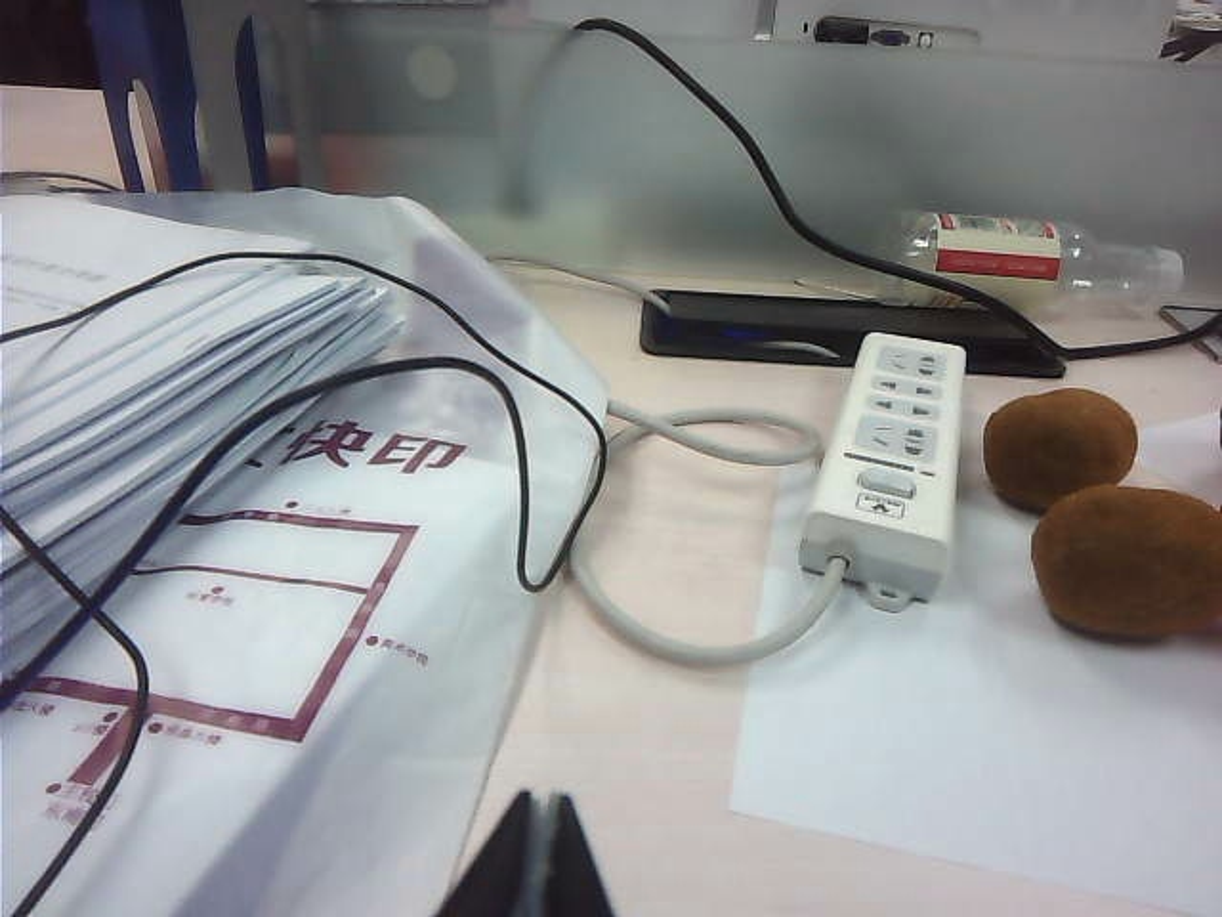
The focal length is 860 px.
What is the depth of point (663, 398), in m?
0.495
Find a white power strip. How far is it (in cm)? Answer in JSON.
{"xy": [884, 491], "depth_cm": 35.6}
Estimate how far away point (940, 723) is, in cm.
29.8
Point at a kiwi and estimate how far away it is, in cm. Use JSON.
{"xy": [1127, 558], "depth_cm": 31.0}
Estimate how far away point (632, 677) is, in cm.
31.0
